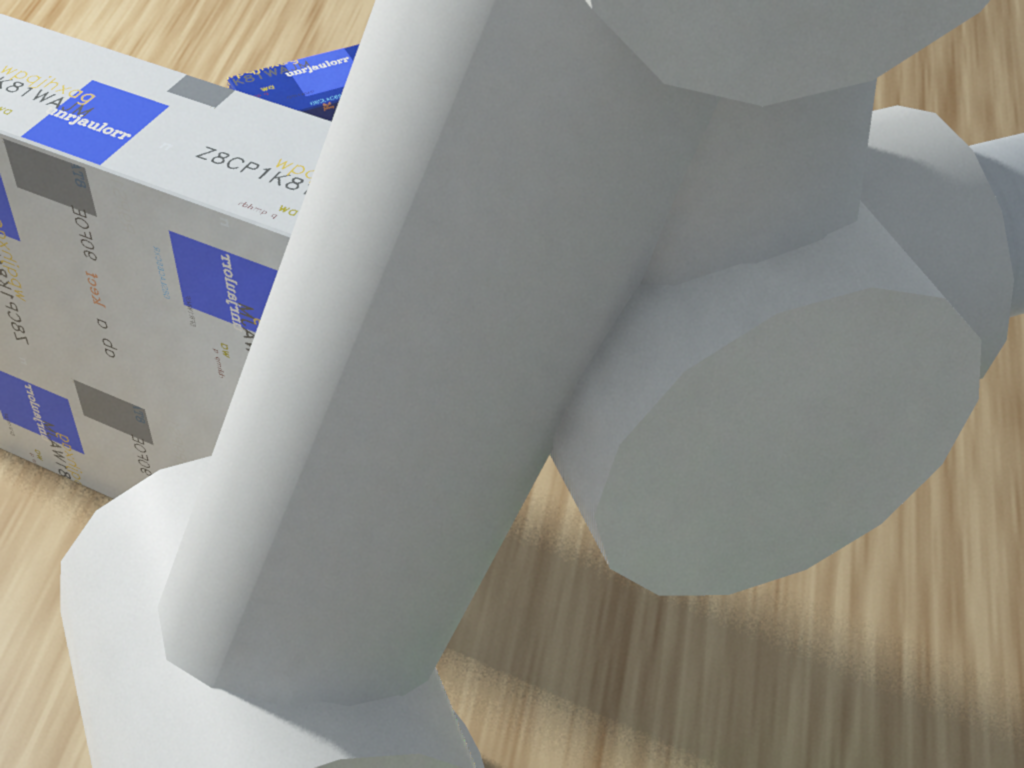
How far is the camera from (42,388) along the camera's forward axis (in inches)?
23.06

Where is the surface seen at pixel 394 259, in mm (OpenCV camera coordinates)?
(-24, -26, 304)

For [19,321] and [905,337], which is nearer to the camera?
[905,337]

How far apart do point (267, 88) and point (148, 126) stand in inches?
10.89

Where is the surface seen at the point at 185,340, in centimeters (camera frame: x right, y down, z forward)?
(-11.4, -1.5, 51.5)

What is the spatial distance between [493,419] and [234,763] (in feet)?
0.382

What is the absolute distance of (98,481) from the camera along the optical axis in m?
0.615

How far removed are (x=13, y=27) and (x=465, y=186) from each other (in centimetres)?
30.7

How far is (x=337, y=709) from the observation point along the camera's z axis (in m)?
0.379

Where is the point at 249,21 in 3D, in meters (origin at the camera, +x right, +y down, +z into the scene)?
(-0.156, -0.215, 0.877)

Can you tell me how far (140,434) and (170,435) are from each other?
0.017 m

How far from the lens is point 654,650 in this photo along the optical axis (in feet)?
1.865

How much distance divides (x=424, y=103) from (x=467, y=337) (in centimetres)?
5.1

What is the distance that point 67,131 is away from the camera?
1.597 ft

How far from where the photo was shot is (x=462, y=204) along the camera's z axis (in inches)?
11.53

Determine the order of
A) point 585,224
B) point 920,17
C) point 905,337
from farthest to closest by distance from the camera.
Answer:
point 905,337 → point 585,224 → point 920,17

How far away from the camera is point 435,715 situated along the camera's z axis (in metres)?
0.401

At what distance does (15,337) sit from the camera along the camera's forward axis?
57.0 cm

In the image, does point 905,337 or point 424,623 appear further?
point 424,623

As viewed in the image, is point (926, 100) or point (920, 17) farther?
point (926, 100)

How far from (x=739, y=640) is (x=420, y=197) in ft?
1.072

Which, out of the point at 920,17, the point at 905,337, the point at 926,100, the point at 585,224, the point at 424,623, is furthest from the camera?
the point at 926,100

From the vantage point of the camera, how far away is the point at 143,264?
497mm
